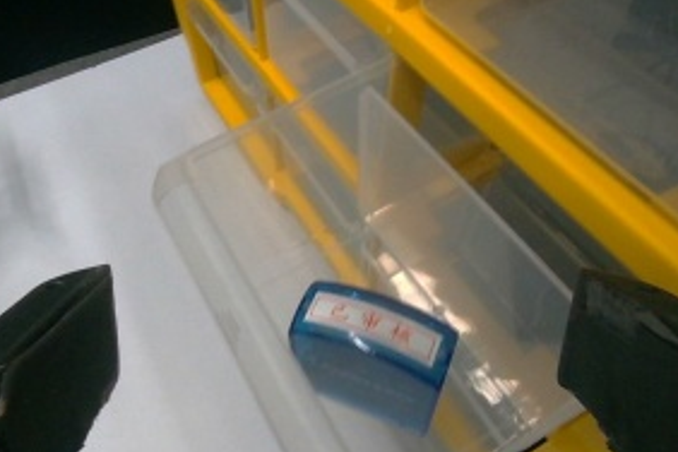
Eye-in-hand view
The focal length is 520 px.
Looking at the picture, what's the actual width of the blue stamp at (371, 357)? Tell me briefly.
Answer: About 4.5 cm, judging by the image.
How far back from the lens is the blue stamp at (371, 357)? Tell me briefly.
Answer: Roughly 14.5 cm.
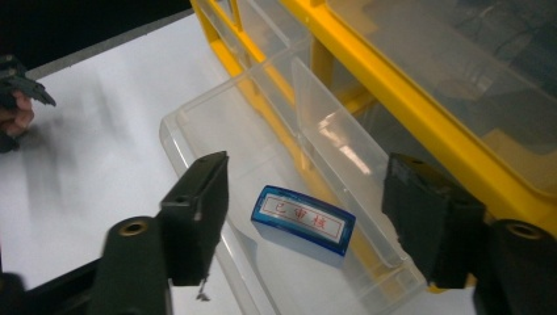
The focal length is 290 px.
How far back from the lens is the blue stamp at (301, 222)? Tell me briefly.
Answer: Roughly 12.7 cm.
